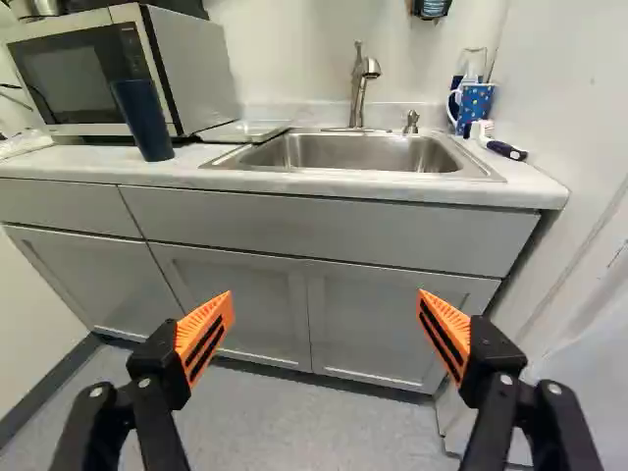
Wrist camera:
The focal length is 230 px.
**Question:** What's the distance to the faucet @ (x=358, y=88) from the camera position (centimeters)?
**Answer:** 77

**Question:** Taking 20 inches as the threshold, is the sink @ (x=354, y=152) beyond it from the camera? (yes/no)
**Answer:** Yes

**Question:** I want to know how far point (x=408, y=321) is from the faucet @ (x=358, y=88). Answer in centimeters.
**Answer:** 75

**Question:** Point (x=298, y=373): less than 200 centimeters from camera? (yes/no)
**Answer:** Yes

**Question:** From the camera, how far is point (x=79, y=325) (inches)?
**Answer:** 41

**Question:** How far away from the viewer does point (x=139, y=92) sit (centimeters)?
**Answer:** 49

